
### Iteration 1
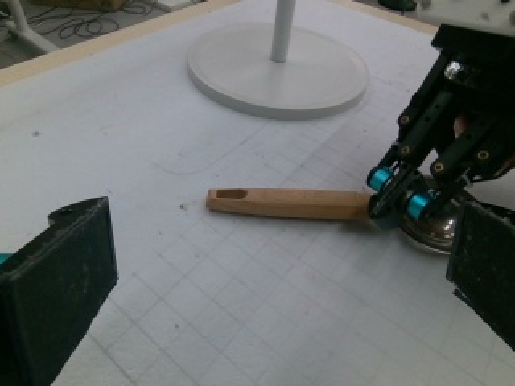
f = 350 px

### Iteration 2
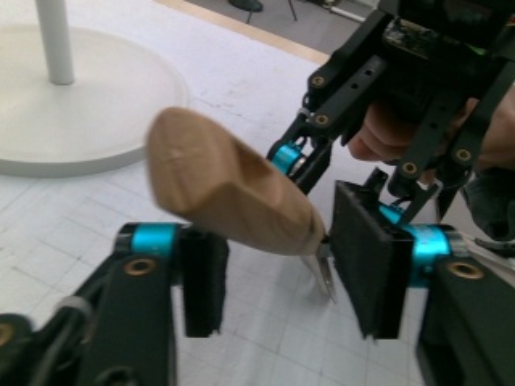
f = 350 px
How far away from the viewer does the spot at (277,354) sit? 7.1 in
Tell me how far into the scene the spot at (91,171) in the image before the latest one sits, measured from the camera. 10.6 in
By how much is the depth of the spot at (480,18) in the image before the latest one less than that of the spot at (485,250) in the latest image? 46.0 in
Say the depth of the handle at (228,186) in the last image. 2.6 in
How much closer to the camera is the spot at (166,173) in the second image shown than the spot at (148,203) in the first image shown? 7.5 in
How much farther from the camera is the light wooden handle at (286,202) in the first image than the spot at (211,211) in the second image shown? 7.3 in
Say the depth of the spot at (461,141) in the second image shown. 5.8 in
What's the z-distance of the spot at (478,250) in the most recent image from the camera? 52.0 in
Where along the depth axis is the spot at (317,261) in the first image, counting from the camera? 9.2 in
